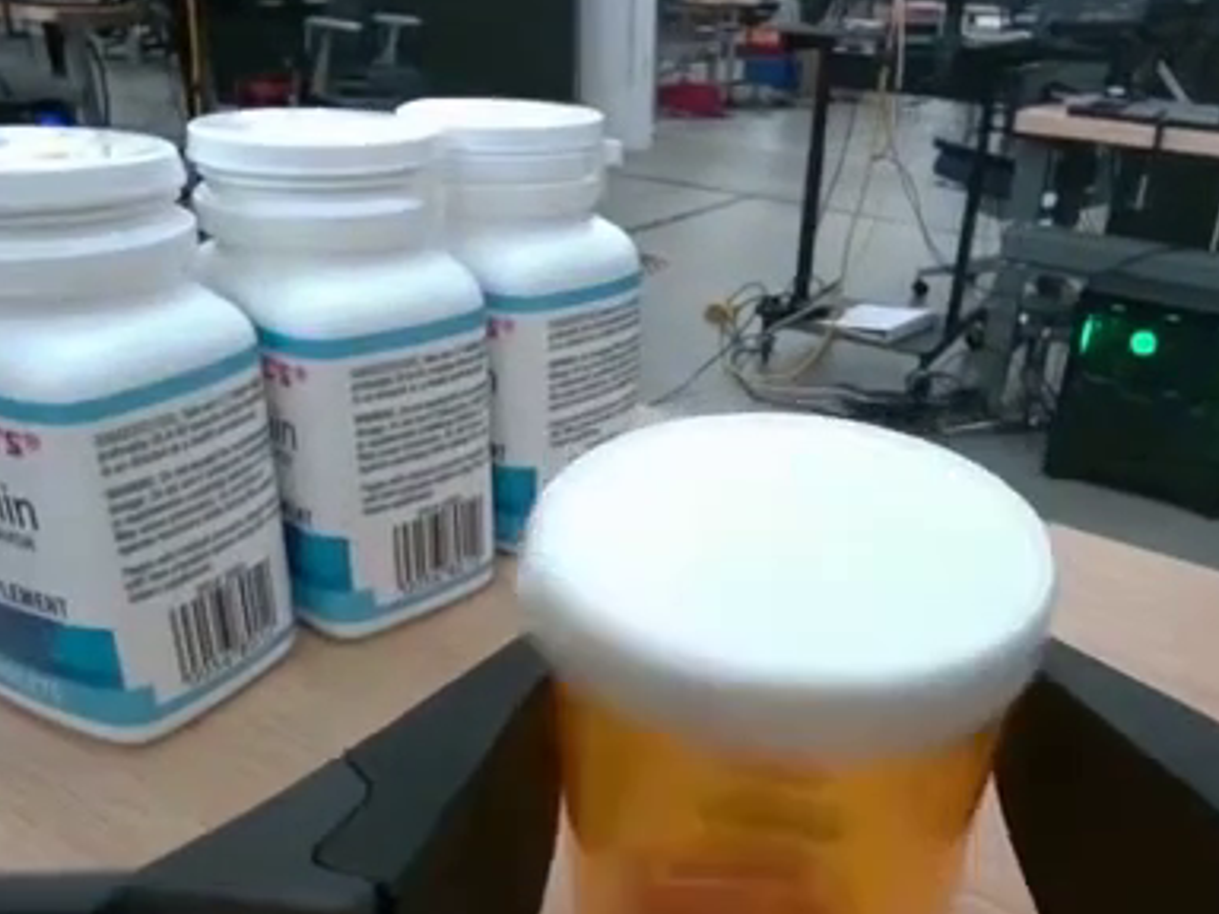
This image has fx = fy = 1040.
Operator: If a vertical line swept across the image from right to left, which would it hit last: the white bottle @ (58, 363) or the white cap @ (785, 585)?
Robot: The white bottle.
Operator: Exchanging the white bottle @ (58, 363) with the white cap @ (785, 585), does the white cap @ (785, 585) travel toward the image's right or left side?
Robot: Left.
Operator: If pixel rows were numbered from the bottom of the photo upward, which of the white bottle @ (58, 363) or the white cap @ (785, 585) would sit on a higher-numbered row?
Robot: The white bottle.
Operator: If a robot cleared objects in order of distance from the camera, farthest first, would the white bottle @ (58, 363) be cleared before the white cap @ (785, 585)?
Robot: Yes.
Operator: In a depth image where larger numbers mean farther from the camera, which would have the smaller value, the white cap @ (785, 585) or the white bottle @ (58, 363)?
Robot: The white cap.
